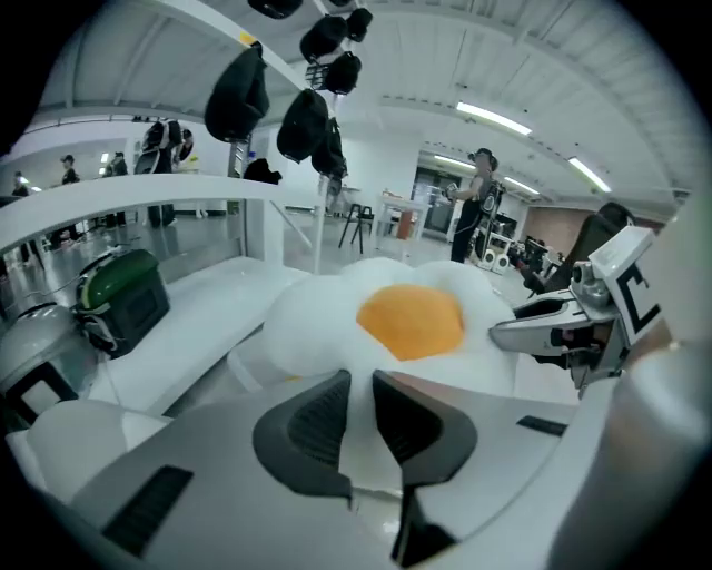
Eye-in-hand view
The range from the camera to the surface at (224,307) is 553 millimetres.
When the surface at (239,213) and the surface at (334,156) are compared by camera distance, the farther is the surface at (239,213).
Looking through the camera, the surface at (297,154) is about 471 millimetres away.
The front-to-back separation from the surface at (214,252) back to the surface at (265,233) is 177 millimetres.
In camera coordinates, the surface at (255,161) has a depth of 601 millimetres.
